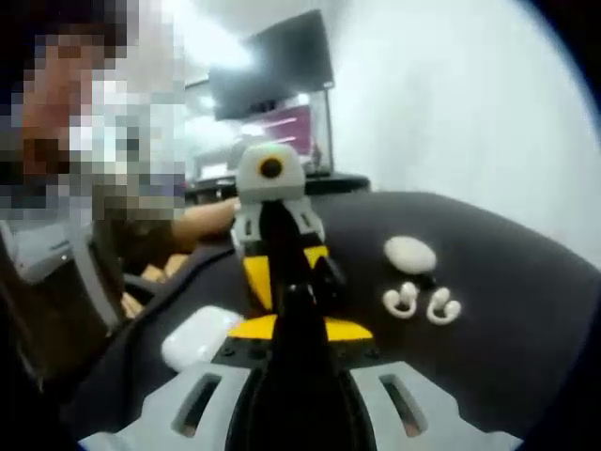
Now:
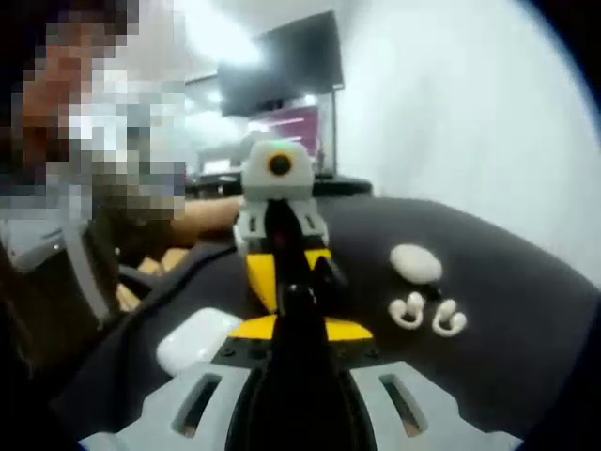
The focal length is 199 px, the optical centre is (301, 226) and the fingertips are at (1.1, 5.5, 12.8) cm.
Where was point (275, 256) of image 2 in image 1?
[270, 259]
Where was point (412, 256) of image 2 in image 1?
[407, 247]
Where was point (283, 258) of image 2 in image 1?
[280, 258]
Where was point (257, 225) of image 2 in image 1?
[253, 229]
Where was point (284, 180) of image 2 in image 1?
[275, 183]
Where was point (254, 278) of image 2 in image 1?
[251, 280]
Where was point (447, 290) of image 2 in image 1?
[441, 279]
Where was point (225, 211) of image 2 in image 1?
[223, 215]
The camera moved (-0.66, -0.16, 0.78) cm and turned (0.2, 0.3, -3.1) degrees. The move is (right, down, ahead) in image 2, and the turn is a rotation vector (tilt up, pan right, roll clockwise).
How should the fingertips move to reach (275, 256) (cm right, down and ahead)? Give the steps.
Match in image 1: (270, 259)
Lens distortion: small
Corrected for the turn = (270, 259) rotated by (-0.2, -0.3, 3.1) degrees = (267, 258)
Parallax in x = 267 − 275 = -8 px, too small to triangulate
Depth by eye ≈ 15.9 cm
Right of the camera = (x − centre x) × depth / focal length = (275 − 301) × 15.9 / 199 = -2.1 cm
Down from the camera = (y − centre y) × depth / focal length = (256 − 226) × 15.9 / 199 = 2.4 cm
From the fingertips = (right, down, depth) − fingertips = (-2.1, 2.4, 15.9) − (1.1, 5.5, 12.8) = (-3.2, -3.1, 3.1) cm
Between the fingers? no
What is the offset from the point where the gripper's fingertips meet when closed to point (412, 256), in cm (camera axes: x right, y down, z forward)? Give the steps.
Match in image 1: (407, 247)
Lens distortion: too large to triangulate
Depth by eye ≈ 17.7 cm
Right of the camera ≈ 11.2 cm
Down from the camera ≈ 3.0 cm
From the fingertips = (right, down, depth) − fingertips = (11.2, 3.0, 17.7) − (1.1, 5.5, 12.8) = (10.1, -2.5, 4.9) cm
Between the fingers? no
